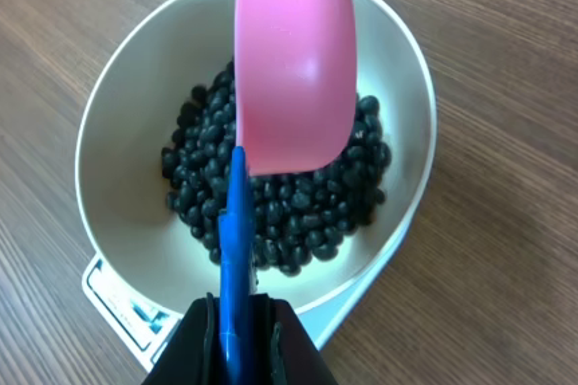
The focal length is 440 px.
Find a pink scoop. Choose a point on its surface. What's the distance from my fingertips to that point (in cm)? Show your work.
Where the fingertips would meet: at (242, 321), depth ≈ 9.5 cm
Pink scoop: at (294, 0), depth ≈ 12.8 cm
Forward = object depth − fingertip depth = 12.8 − 9.5 = 3.3 cm
Right of the fingertips ≈ 1.5 cm
Down from the fingertips ≈ -8.2 cm
Straight-line distance = √(forward² + right² + down²) = √(3.3² + 1.5² + (-8.2)²) = 9.0 cm
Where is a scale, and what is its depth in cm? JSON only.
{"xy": [142, 323], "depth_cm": 27.4}
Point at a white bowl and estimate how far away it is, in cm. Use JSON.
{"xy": [175, 50], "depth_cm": 24.6}
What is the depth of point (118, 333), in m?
0.279
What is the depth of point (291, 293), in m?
0.200
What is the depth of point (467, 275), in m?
0.232
